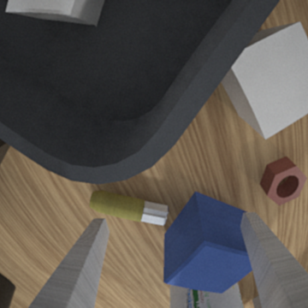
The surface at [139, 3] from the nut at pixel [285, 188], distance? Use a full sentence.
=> The vector from the surface at [139, 3] to the nut at pixel [285, 188] has a length of 13.9 centimeters.
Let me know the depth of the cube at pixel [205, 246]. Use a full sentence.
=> The distance from the camera to the cube at pixel [205, 246] is 9.0 centimeters.
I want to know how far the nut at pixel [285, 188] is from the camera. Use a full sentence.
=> The camera's distance to the nut at pixel [285, 188] comes out to 11.8 centimeters.
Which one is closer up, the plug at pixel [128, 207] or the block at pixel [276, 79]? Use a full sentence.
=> The nearer to the camera, of the plug at pixel [128, 207] and the block at pixel [276, 79], is the block.
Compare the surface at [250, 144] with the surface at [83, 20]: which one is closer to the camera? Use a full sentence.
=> Between the surface at [250, 144] and the surface at [83, 20], the one closer to the camera is the surface at [83, 20].
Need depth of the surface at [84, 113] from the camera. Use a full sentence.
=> The distance between the lens and the surface at [84, 113] is 10.1 centimeters.
